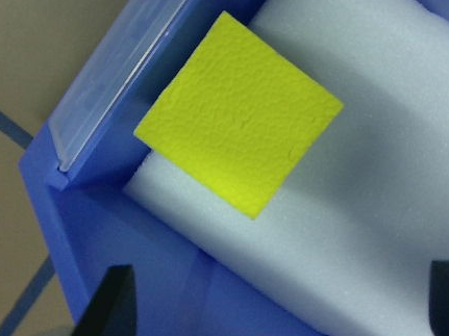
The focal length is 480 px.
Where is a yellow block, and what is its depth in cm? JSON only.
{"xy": [235, 124], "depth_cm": 19.1}
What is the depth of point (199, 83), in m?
0.191
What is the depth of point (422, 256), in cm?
25.7
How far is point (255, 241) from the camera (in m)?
0.262
